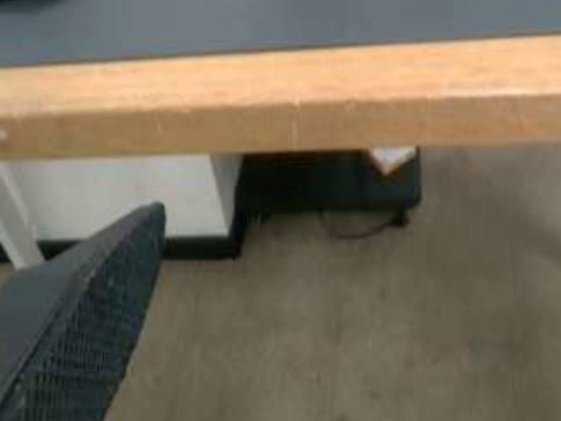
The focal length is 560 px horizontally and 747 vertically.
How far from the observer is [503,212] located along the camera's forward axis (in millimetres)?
1209

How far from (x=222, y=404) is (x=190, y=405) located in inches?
2.41

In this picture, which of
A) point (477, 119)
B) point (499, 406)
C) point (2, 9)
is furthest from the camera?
point (499, 406)

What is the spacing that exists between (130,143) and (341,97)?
0.353ft

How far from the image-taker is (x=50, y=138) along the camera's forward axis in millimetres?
294

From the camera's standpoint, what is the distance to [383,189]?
121.9 cm

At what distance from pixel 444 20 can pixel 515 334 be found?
34.14 inches

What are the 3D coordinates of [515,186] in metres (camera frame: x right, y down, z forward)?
(0.548, -0.041, 1.253)

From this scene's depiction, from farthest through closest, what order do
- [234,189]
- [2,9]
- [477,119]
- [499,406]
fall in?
[234,189], [499,406], [2,9], [477,119]

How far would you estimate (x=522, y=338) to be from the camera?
1.013m

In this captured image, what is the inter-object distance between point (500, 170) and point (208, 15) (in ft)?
3.698

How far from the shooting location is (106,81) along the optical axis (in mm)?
295

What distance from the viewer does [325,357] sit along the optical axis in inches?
41.98

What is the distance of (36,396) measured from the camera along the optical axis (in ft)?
0.253

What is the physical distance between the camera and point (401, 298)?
3.666 ft

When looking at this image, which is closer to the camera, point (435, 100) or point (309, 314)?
point (435, 100)

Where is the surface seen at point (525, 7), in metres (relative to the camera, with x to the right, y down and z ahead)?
(0.122, -0.076, 0.265)

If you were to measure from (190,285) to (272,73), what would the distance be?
99.7cm

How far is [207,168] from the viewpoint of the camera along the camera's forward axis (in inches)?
45.51

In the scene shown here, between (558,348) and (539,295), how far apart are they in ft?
0.330

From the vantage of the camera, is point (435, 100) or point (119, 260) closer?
point (119, 260)

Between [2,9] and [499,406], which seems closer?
[2,9]

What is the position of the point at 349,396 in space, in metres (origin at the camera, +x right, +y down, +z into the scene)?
(0.127, 0.251, 1.006)
